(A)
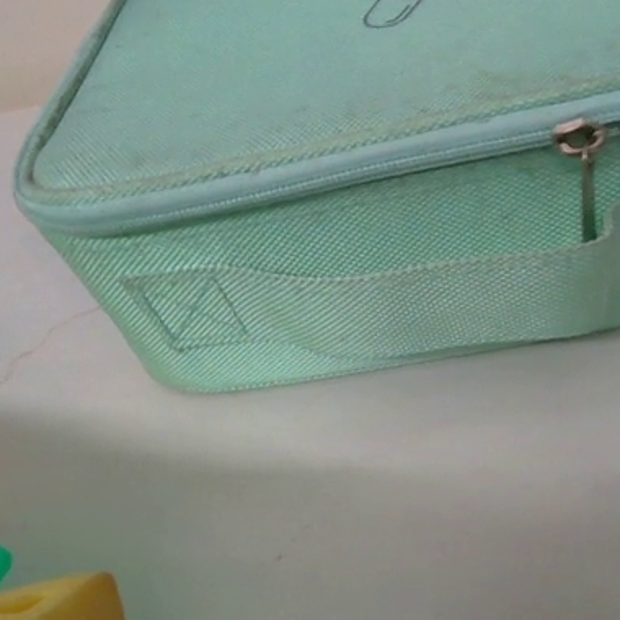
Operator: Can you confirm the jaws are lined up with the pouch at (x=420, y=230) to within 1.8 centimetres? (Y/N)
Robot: N
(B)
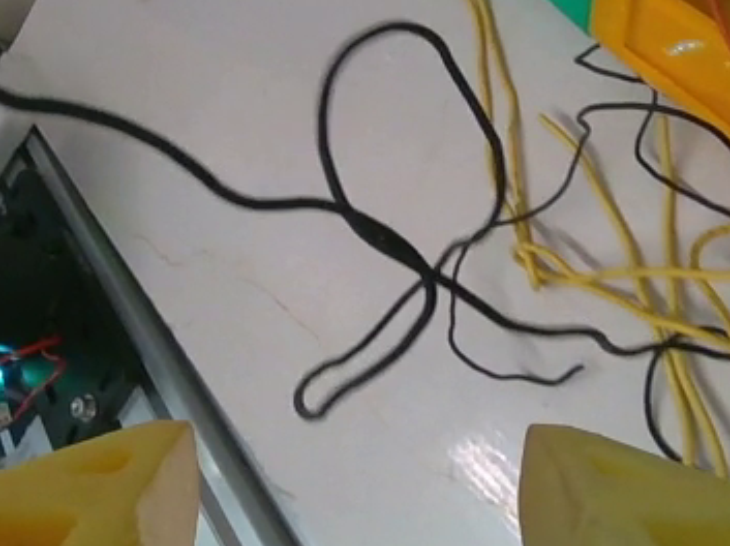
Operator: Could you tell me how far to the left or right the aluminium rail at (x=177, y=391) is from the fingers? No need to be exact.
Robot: left: 8 centimetres
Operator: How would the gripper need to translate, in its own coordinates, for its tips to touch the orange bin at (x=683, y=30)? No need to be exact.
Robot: right: 8 centimetres / up: 1 centimetre / forward: 13 centimetres
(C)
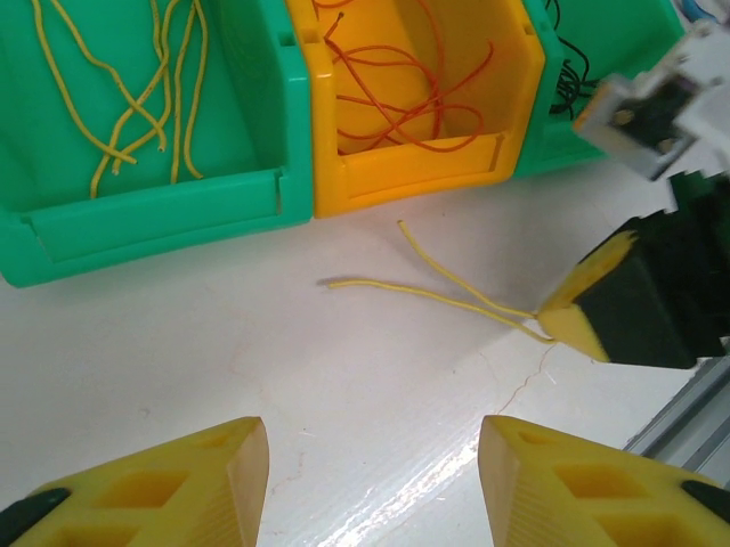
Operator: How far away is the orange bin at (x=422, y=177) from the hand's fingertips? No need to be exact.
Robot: roughly 16 centimetres
